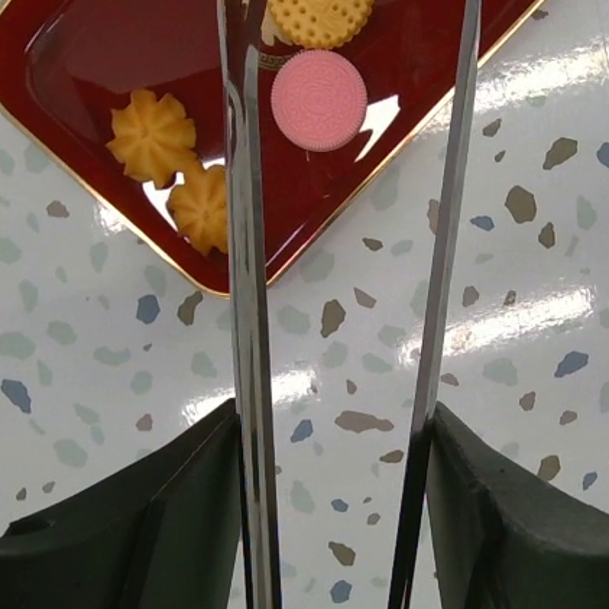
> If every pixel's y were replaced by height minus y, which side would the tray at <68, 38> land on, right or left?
Left
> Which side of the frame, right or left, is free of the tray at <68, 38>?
Right
